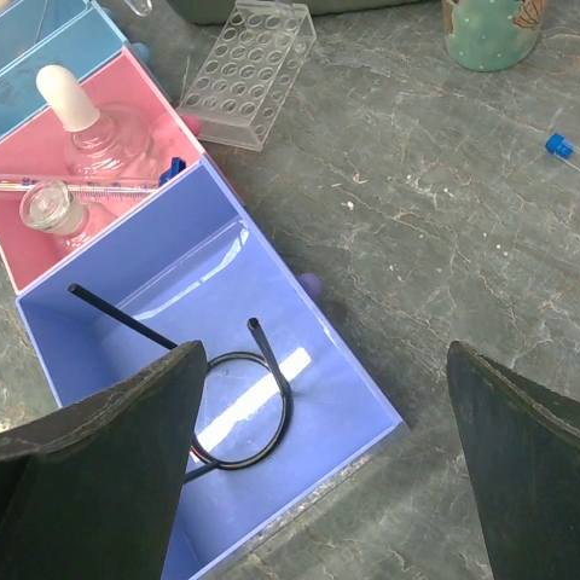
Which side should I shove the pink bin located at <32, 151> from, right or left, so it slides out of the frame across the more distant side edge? Left
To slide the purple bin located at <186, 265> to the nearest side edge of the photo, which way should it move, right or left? Left
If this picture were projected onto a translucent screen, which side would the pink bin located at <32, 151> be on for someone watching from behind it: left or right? Right
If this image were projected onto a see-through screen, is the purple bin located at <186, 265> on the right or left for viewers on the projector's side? Left
